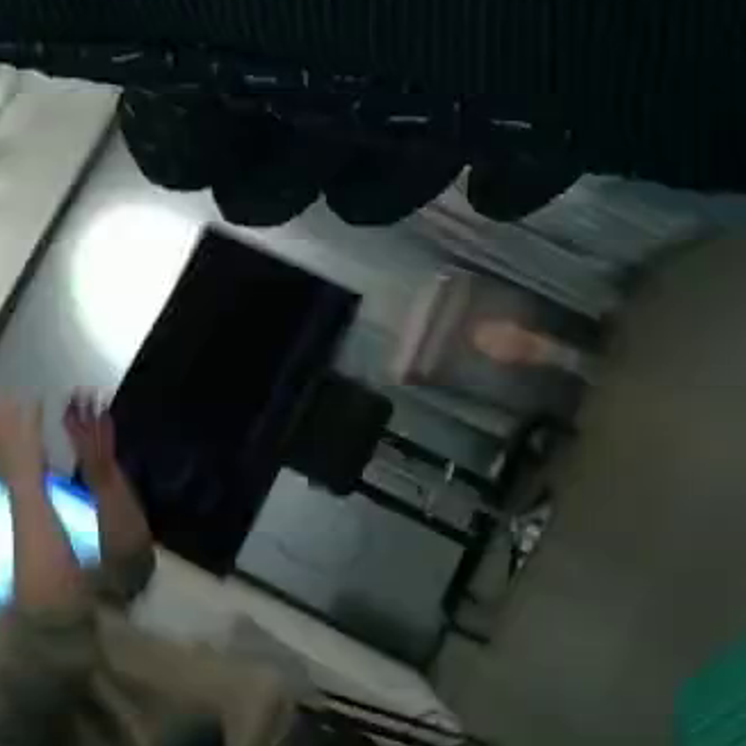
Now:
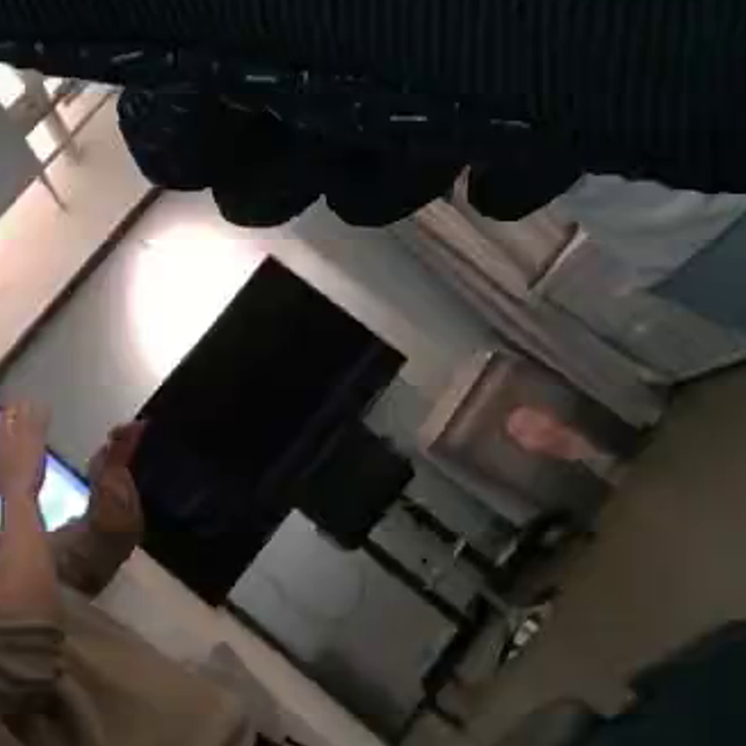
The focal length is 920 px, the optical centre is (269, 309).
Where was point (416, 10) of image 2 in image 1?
on the gripper
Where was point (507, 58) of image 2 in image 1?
on the gripper
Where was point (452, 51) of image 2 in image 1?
on the gripper
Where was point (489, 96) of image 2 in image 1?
on the gripper
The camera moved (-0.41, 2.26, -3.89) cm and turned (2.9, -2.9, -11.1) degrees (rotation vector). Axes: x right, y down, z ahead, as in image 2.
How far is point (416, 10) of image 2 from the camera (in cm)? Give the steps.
In image 1: it moves with the camera, so can't triangulate
Depth ≈ 6.7 cm
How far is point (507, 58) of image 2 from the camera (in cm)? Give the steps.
In image 1: it moves with the camera, so can't triangulate
Depth ≈ 6.5 cm
